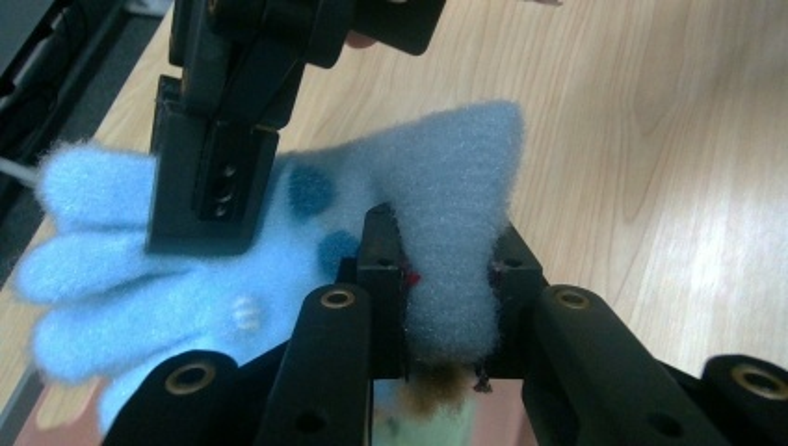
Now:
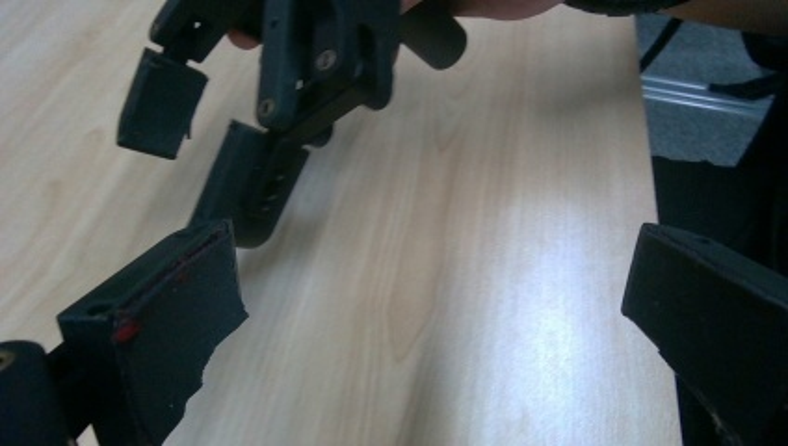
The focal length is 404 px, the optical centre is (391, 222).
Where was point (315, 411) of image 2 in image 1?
[580, 164]
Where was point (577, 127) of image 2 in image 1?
out of view
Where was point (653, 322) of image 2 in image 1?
on the gripper
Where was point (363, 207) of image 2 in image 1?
[605, 27]
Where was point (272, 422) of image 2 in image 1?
[549, 171]
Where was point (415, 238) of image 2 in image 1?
[655, 46]
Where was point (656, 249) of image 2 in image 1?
on the gripper
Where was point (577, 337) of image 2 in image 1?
out of view
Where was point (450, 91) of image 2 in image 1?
out of view
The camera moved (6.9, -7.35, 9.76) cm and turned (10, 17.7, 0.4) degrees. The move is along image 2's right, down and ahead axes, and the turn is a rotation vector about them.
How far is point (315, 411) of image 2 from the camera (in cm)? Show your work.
In image 1: (580, 164)
Lens distortion: small
With the camera's turn undone = (580, 164) rotated by (-10, -17.7, -0.4) degrees = (442, 237)
Parallax in y = 237 - 411 = -174 px
Pixels from centre = 237 - 222 = 15 px
Depth = (focal length × move down - pixels from centre × move ahead) / parallax = (404 × (-7.35) - 15 × 9.76) / (-174) = (-2969.4 - 146.4) / (-174) = -3115.8 / (-174) = 17.9 cm
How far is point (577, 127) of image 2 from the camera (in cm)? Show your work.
In image 1: out of view, so can't triangulate
Depth by eye ≈ 25.8 cm
